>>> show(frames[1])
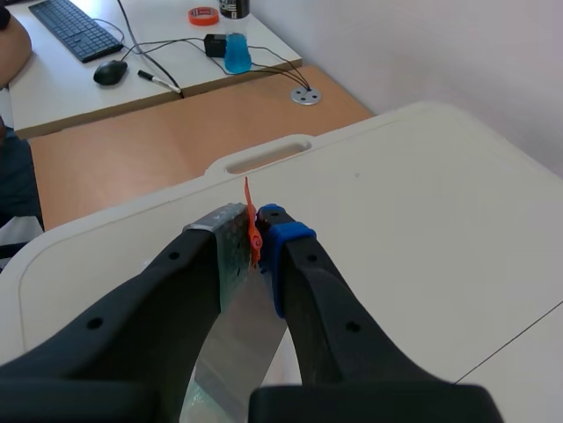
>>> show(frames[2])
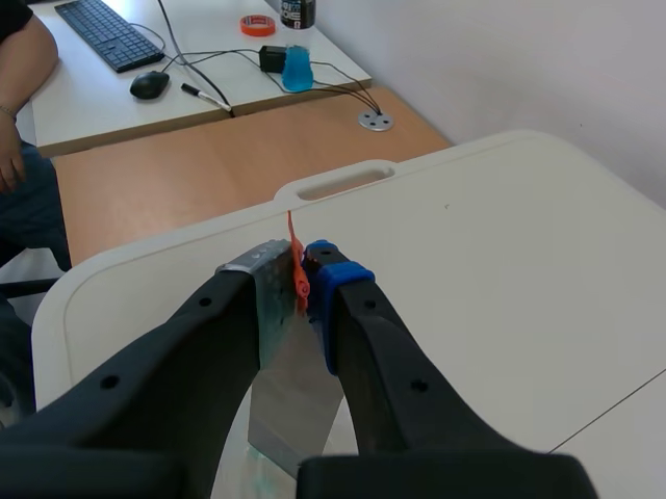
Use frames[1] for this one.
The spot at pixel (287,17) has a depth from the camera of 0.951 meters.
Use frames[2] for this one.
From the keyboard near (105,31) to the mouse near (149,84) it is 0.296 meters.
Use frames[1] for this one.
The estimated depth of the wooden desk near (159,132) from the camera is 0.745 meters.
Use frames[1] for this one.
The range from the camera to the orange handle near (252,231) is 0.121 meters.
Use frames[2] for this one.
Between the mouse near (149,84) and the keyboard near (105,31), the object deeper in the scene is the keyboard.
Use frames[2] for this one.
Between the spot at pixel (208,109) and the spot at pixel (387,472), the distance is 0.868 meters.
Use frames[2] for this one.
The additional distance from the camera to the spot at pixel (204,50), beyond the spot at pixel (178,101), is 0.145 meters.
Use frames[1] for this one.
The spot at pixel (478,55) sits 0.548 meters from the camera.
